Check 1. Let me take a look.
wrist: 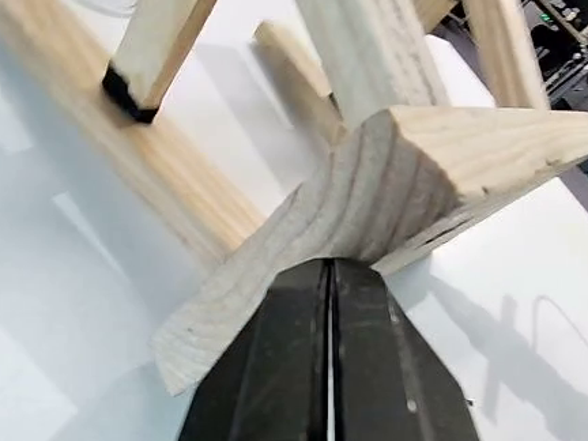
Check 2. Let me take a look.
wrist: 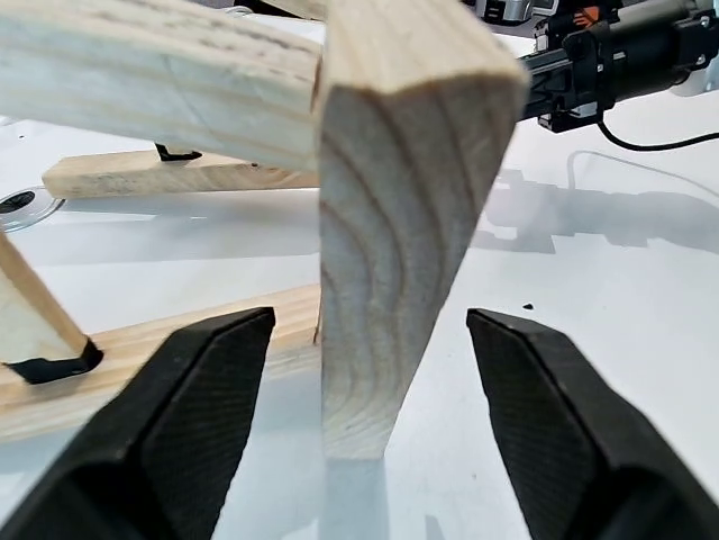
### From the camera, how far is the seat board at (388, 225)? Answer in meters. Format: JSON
{"value_m": 0.062}

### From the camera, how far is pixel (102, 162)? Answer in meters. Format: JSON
{"value_m": 0.265}

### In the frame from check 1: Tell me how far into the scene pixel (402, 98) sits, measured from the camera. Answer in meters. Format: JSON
{"value_m": 0.097}

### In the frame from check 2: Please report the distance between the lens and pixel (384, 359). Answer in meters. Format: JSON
{"value_m": 0.091}

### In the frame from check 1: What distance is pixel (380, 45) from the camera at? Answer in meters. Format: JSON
{"value_m": 0.105}

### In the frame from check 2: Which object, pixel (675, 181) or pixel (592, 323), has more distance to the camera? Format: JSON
{"value": "pixel (675, 181)"}

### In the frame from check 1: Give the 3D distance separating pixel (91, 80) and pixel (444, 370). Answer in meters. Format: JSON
{"value_m": 0.208}

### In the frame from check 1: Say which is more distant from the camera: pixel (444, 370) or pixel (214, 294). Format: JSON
{"value": "pixel (214, 294)"}

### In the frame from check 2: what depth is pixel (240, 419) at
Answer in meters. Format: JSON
{"value_m": 0.082}

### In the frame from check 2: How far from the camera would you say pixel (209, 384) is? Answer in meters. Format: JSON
{"value_m": 0.066}

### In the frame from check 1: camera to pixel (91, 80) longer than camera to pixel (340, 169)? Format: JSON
{"value": true}

